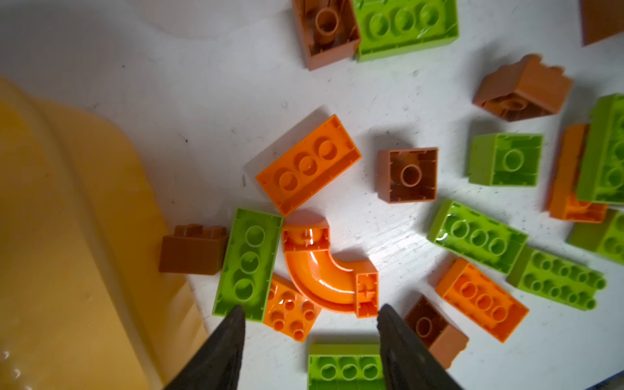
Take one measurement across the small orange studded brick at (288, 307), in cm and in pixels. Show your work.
Actual size: about 3.1 cm
Edge pixels: (276, 331), (297, 291)
Apparent size = sqrt((297 - 276)^2 + (331 - 291)^2) = 45 px
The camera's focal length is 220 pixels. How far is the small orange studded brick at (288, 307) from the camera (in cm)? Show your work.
Depth = focal length * actual size / apparent size = 220 * 3.1 / 45 = 15.2 cm
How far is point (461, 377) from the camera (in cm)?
18.6
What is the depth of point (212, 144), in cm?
15.1
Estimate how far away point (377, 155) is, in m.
0.151
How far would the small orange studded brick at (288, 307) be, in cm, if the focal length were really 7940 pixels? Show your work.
Depth = focal length * actual size / apparent size = 7940 * 3.1 / 45 = 547.0 cm
